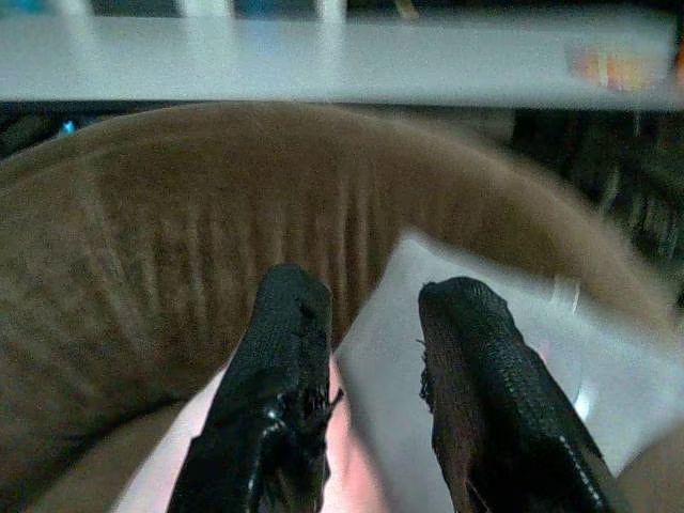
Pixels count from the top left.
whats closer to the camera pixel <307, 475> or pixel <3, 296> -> Pixel <307, 475>.
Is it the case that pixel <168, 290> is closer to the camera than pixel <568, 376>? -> No.
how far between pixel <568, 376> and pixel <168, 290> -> 42.8 cm.
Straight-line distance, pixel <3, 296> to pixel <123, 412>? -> 20.9 cm.
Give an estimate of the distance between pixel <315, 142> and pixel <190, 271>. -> 21.4 cm.
